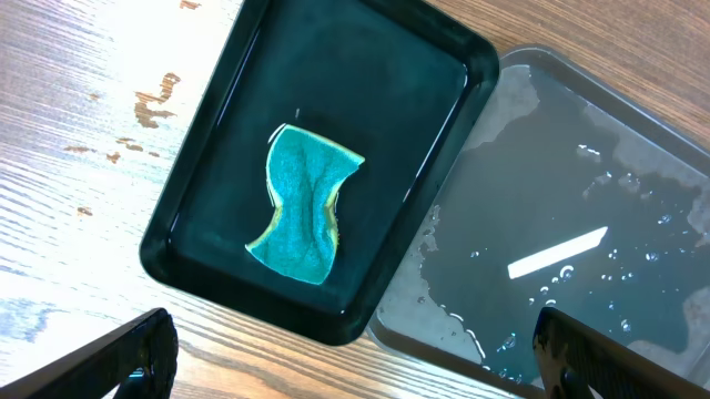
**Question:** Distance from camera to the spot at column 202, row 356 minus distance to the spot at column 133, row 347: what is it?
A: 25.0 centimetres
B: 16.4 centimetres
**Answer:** A

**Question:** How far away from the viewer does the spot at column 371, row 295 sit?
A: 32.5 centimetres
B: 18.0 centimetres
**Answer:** A

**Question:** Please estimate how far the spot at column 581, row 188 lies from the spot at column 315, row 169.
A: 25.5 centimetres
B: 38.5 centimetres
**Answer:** A

